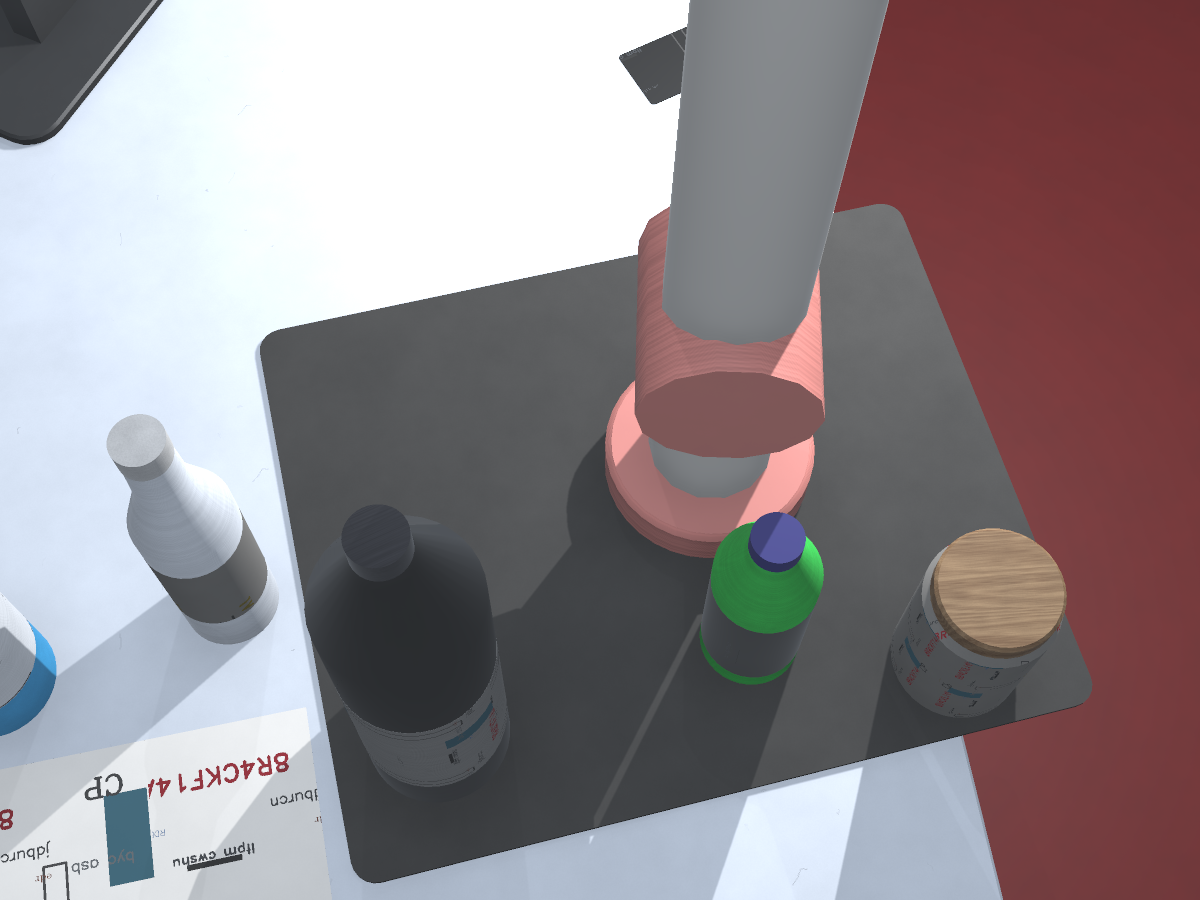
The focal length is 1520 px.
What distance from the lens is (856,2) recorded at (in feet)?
1.882

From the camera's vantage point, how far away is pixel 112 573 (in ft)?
3.231

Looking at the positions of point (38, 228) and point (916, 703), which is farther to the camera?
point (38, 228)

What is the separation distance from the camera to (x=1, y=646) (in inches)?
34.18

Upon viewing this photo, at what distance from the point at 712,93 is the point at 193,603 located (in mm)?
458

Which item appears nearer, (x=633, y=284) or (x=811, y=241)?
(x=811, y=241)

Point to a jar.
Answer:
(978, 622)

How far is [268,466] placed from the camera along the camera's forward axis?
40.13 inches

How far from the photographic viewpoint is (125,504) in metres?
1.006

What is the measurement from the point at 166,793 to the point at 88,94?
0.544 m

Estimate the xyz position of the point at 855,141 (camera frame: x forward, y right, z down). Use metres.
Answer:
(1.966, 0.330, -0.399)

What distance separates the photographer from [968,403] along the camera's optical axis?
3.415ft

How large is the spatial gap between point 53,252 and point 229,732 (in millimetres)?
387

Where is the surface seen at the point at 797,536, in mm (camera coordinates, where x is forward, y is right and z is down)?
(820, 106, 47)

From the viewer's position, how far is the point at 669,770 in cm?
92.8

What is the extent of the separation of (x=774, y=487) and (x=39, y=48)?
0.660 m

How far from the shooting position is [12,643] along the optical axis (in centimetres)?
88.2

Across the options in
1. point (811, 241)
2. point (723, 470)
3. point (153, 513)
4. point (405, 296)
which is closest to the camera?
point (811, 241)
